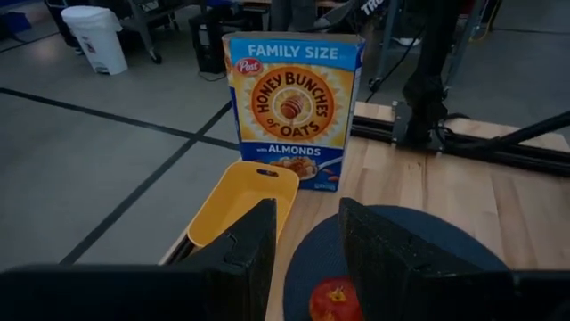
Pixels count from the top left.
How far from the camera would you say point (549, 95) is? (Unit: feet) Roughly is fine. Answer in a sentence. The camera's distance to point (549, 95) comes out to 8 feet.
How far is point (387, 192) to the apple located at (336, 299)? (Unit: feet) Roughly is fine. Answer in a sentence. The vector from point (387, 192) to the apple located at (336, 299) has a length of 1 foot.
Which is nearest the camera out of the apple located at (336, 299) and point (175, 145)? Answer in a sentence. Of the apple located at (336, 299) and point (175, 145), nearest the camera position is the apple located at (336, 299).
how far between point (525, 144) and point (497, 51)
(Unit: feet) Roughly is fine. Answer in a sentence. Between point (525, 144) and point (497, 51), the distance is 11 feet.
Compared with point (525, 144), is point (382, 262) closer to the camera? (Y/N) Y
